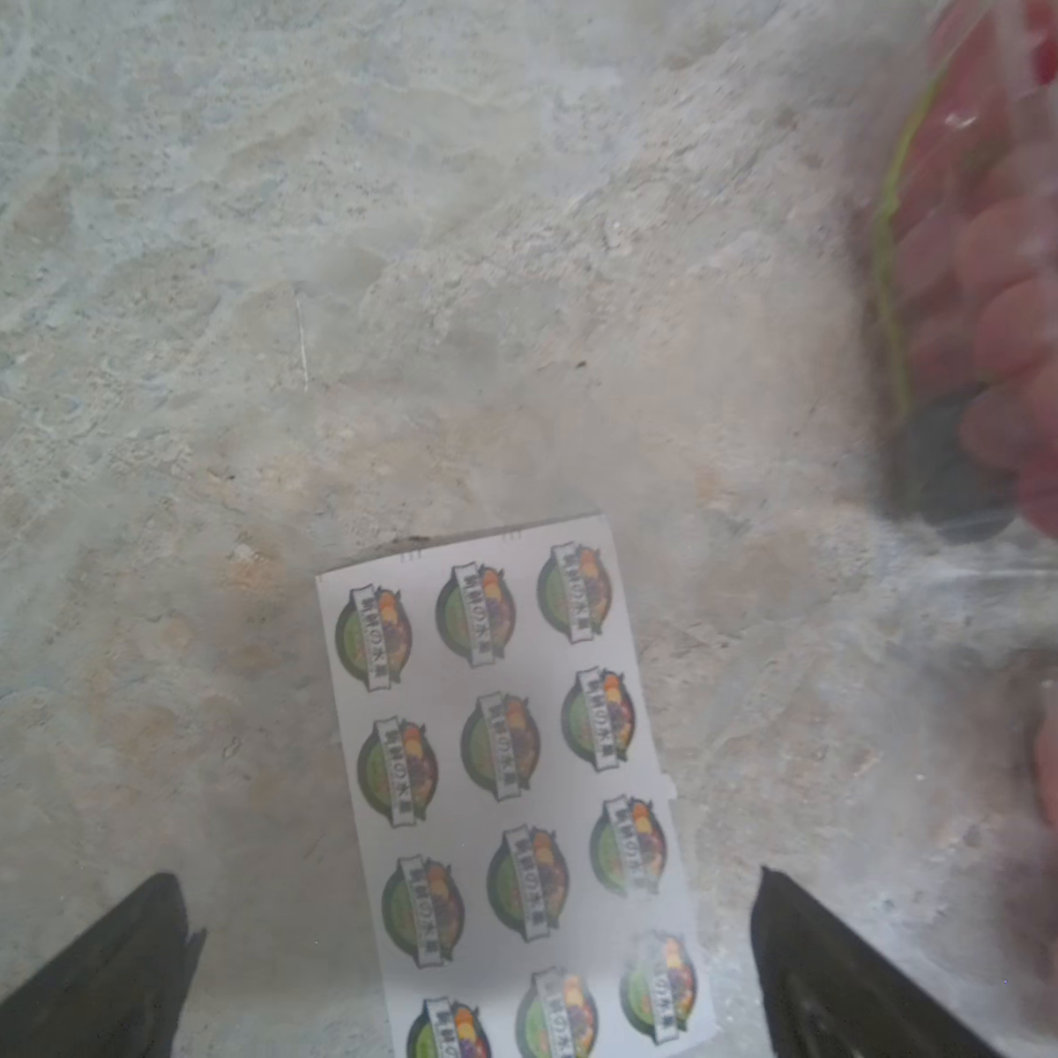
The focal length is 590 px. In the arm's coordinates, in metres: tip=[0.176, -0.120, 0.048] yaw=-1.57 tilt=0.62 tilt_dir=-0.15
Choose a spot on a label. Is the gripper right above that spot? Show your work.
Label: pixel (494, 703)
Going straight down, the gripper lands at: (454, 815)
Offset right in the image ≈ 0.009 m
Offset up in the image ≈ 0.024 m
Image right, in the arm's axes = (cos(yaw), sin(yaw)) = (cos(-1.57), sin(-1.57)) = (0.001, -1.000)
Image up, in the arm's axes = (-sin(yaw), cos(yaw)) = (1.000, 0.001)
Move = offset right * image right + offset up * image up = 0.009 * (0.001, -1.000) + 0.024 * (1.000, 0.001) = (0.024, -0.009) m
New position = tip + move = (0.176, -0.120) + (0.024, -0.009) = (0.200, -0.129) m
Distance to move = sqrt(0.024^2 + (-0.009)^2) = 0.026 m
Lined up (within 0.02 m)? 0.026 >= 0.02, so no
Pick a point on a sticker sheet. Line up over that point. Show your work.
Sticker sheet: pixel (511, 791)
Going straight down, the gripper lands at: (454, 815)
Offset right in the image ≈ 0.013 m
Offset up in the image ≈ 0.005 m
Image right, in the arm's axes = (cos(yaw), sin(yaw)) = (cos(-1.57), sin(-1.57)) = (0.001, -1.000)
Image up, in the arm's axes = (-sin(yaw), cos(yaw)) = (1.000, 0.001)
Move = offset right * image right + offset up * image up = 0.013 * (0.001, -1.000) + 0.005 * (1.000, 0.001) = (0.005, -0.013) m
New position = tip + move = (0.176, -0.120) + (0.005, -0.013) = (0.181, -0.133) m
Distance to move = sqrt(0.005^2 + (-0.013)^2) = 0.014 m
Lined up to begin with (within 0.02 m)? 0.014 < 0.02, so yes
